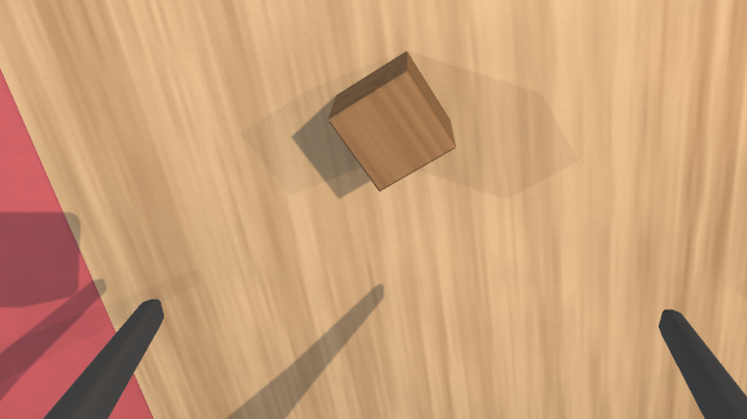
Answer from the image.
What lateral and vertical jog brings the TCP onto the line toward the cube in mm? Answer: Approximately 6 millimetres left and 10 millimetres up.
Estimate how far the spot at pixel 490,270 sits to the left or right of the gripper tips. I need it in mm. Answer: For the spot at pixel 490,270: 28 millimetres right.
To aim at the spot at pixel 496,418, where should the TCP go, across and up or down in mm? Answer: It needs 36 millimetres right and 136 millimetres down.
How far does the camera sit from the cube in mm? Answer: Roughly 167 millimetres from the viewpoint.
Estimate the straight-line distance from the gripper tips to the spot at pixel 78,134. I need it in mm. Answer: The spot at pixel 78,134 is 147 millimetres away.
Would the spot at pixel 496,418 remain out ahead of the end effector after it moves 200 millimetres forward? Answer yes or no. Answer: No
